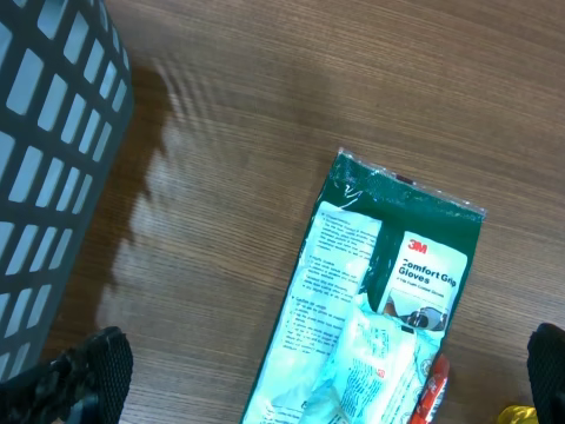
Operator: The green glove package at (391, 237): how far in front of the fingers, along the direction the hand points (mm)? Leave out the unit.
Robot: 193
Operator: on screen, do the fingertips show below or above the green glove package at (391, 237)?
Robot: below
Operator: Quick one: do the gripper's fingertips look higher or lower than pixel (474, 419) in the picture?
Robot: higher
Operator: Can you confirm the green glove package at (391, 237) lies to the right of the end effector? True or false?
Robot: true
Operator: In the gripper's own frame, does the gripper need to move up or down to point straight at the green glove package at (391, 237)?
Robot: down
